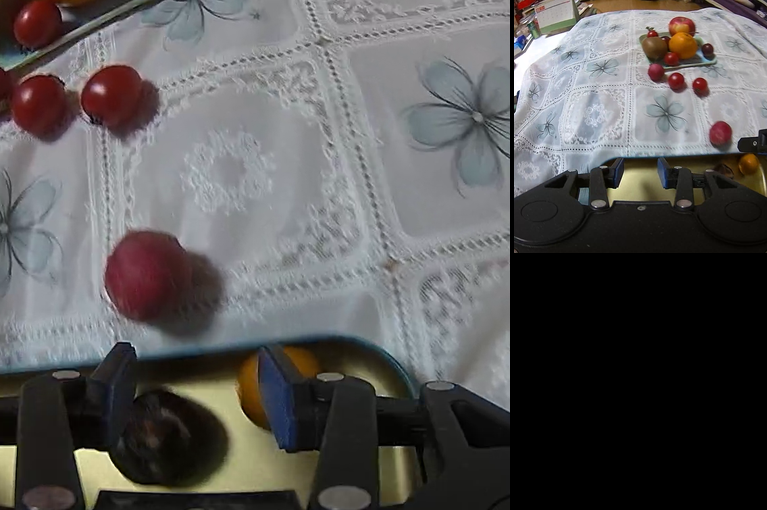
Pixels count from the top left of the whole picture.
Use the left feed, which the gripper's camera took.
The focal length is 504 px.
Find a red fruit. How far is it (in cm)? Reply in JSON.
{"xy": [146, 281], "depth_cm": 21.5}
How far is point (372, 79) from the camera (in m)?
0.249
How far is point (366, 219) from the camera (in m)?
0.228
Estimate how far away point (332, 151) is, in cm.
24.4
